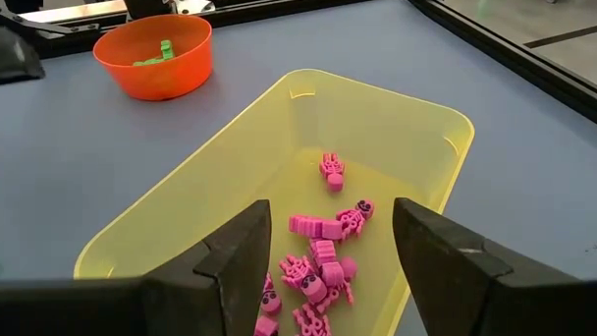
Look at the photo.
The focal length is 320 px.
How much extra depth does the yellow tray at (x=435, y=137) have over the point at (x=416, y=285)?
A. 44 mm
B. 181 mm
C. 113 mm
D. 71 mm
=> C. 113 mm
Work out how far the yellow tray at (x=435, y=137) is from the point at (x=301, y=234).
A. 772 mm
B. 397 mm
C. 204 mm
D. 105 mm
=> D. 105 mm
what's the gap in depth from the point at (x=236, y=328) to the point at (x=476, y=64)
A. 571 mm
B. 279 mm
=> B. 279 mm
